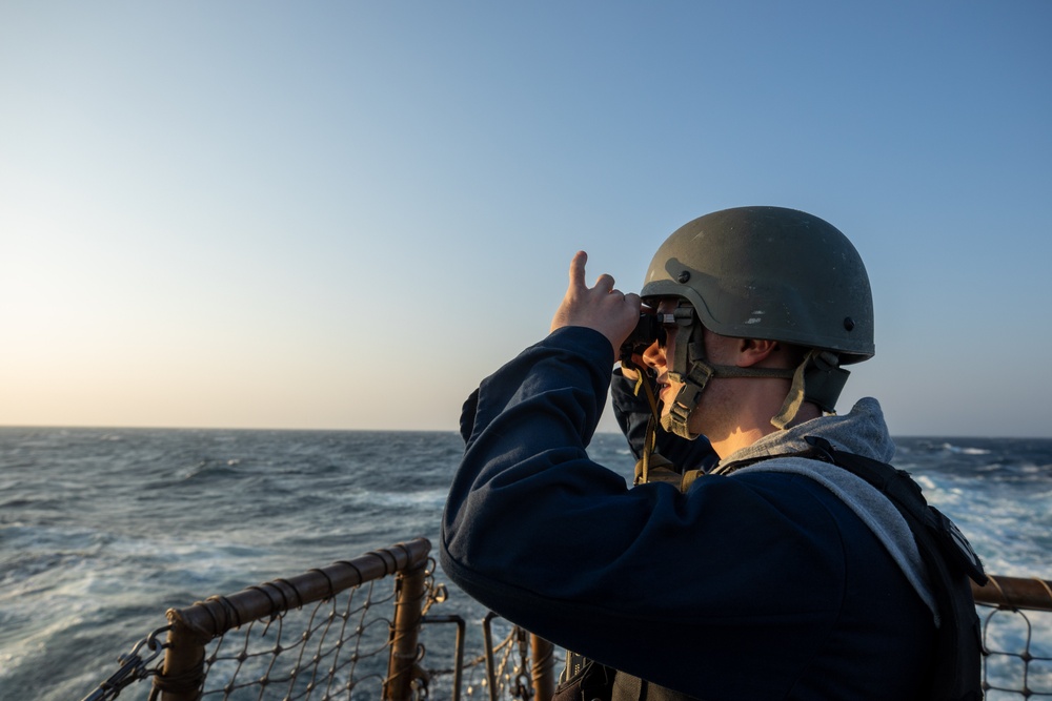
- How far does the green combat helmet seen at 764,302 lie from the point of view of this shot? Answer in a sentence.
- The green combat helmet seen at 764,302 is at a depth of 913 mm.
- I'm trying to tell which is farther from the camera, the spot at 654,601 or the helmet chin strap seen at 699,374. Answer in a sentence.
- Between the helmet chin strap seen at 699,374 and the spot at 654,601, the one that lies farther from the camera is the helmet chin strap seen at 699,374.
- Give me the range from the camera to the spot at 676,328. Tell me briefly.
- The depth of the spot at 676,328 is 941 mm.
